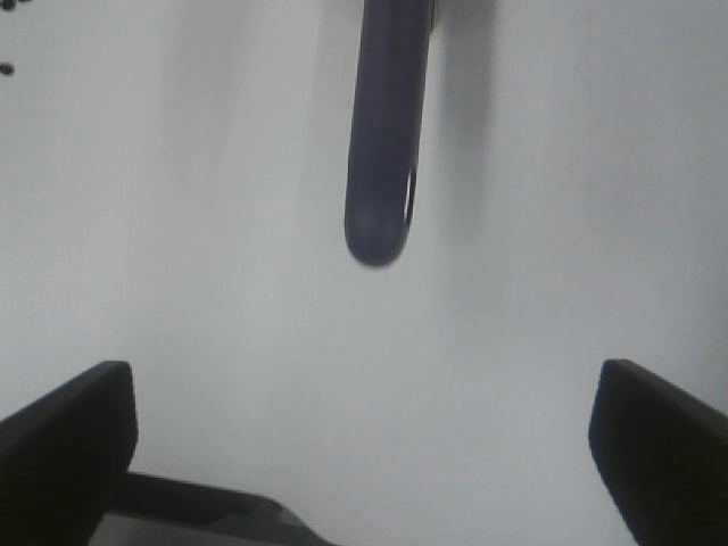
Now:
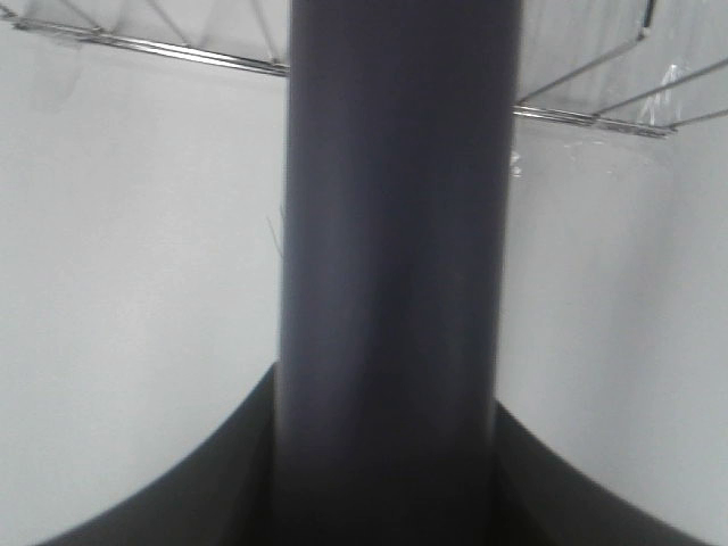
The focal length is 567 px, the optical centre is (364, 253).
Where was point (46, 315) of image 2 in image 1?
[167, 69]
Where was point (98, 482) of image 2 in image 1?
[206, 198]
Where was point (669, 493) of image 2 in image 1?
[687, 194]
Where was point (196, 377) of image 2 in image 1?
[273, 110]
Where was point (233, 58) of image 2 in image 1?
out of view
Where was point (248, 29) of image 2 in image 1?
out of view
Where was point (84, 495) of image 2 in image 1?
[197, 208]
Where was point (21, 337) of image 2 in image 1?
[151, 86]
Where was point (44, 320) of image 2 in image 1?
[166, 72]
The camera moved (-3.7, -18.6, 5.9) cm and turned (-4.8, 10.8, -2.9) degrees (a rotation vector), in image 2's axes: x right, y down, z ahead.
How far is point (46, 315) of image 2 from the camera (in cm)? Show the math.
Same point in image 1: (167, 69)
Lens distortion: small
Corrected for the turn = (167, 69) rotated by (4.8, -10.8, 2.9) degrees = (40, -19)
Parallax in y = -19 - 315 = -334 px
Pixels from centre = -19 - 253 = -272 px
Depth = (focal length * move down - pixels from centre * move ahead) / parallax = (567 * (-18.6) - (-272) * 5.9) / (-334) = (-10546.2 - (-1604.8)) / (-334) = -8941.4 / (-334) = 26.8 cm
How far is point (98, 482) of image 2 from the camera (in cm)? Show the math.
Same point in image 1: (206, 198)
Lens distortion: small
Corrected for the turn = (206, 198) rotated by (4.8, -10.8, 2.9) degrees = (85, 132)
Parallax in y = 132 - 482 = -350 px
Pixels from centre = 132 - 253 = -121 px
Depth = (focal length * move down - pixels from centre * move ahead) / parallax = (567 * (-18.6) - (-121) * 5.9) / (-350) = (-10546.2 - (-713.9)) / (-350) = -9832.3 / (-350) = 28.1 cm
